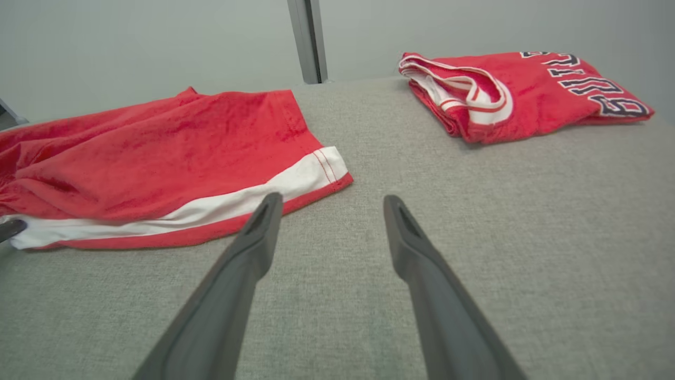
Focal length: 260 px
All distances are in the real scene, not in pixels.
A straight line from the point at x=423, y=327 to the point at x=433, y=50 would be 26.1 inches long.
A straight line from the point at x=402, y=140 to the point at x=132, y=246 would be 9.4 inches long.
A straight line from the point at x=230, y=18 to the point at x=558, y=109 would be 24.9 inches long.
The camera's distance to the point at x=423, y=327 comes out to 2.7 inches.
